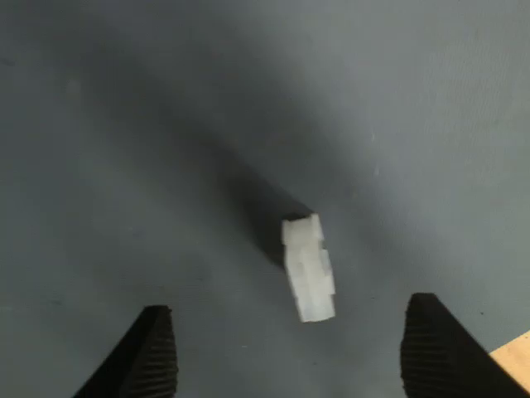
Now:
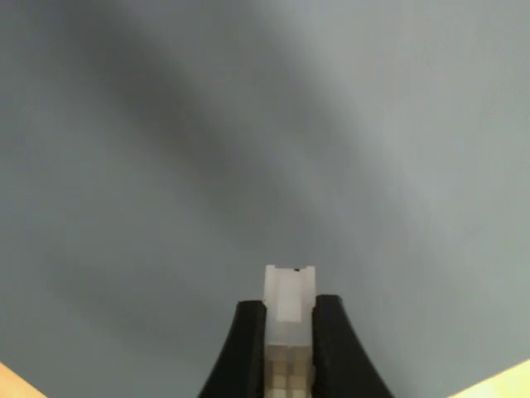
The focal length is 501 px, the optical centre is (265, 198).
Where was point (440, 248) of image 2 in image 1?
[382, 209]
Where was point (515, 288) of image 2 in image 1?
[476, 251]
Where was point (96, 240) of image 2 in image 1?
out of view
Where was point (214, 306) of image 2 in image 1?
[138, 296]
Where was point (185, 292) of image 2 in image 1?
[102, 282]
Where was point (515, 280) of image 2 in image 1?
[475, 242]
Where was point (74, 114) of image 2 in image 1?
out of view
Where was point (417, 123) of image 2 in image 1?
[335, 58]
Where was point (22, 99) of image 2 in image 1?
out of view
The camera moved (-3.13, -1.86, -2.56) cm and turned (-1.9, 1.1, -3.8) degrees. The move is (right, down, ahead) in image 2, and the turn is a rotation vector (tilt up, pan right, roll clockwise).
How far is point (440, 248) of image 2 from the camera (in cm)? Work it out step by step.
Same point in image 1: (382, 209)
Lens distortion: small
With the camera's turn undone = (382, 209) rotated by (1.9, -1.1, 3.8) degrees = (371, 200)
Shift in x = 371 - 440 = -69 px
Pixels from centre = 371 - 265 = 106 px
Depth = (focal length * move right - pixels from centre * move ahead) / shift = (501 * (-3.13) - 106 * (-2.56)) / (-69) = (-1568.13 - (-271.36)) / (-69) = -1296.77 / (-69) = 18.8 cm
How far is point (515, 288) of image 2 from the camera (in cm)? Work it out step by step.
Same point in image 1: (476, 251)
Lens distortion: small
With the camera's turn undone = (476, 251) rotated by (1.9, -1.1, 3.8) degrees = (461, 247)
Shift in x = 461 - 515 = -54 px
Pixels from centre = 461 - 265 = 196 px
Depth = (focal length * move right - pixels from centre * move ahead) / shift = (501 * (-3.13) - 196 * (-2.56)) / (-54) = (-1568.13 - (-501.76)) / (-54) = -1066.37 / (-54) = 19.7 cm
